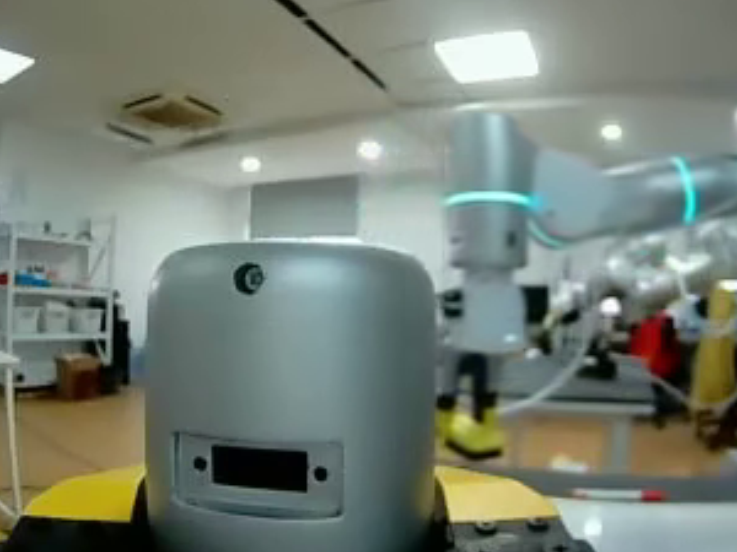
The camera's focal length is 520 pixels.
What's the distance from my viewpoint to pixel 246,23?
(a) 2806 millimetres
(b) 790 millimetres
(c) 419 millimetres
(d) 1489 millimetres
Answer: (a) 2806 millimetres
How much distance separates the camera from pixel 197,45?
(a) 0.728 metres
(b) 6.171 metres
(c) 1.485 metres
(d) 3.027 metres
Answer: (d) 3.027 metres
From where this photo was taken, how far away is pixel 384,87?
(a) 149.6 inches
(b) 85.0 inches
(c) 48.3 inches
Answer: (a) 149.6 inches
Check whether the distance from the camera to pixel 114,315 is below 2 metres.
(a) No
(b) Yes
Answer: (a) No
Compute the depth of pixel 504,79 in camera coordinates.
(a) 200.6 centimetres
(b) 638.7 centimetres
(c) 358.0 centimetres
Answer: (c) 358.0 centimetres
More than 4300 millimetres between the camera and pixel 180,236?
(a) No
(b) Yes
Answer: (b) Yes
